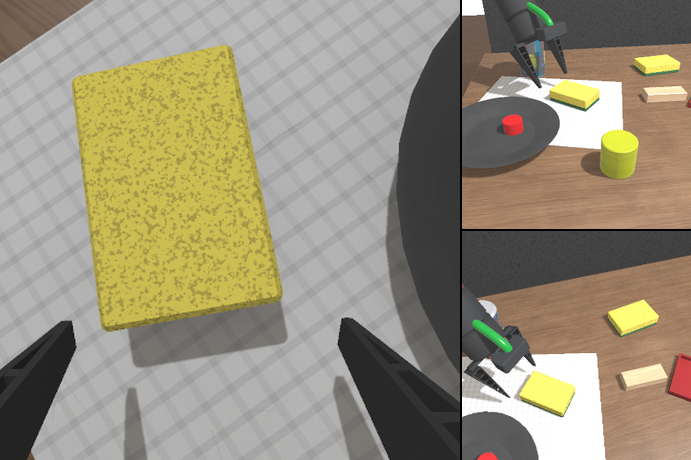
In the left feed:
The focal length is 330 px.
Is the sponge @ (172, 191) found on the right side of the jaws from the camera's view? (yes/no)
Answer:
No
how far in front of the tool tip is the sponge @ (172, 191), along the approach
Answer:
About 3.1 cm
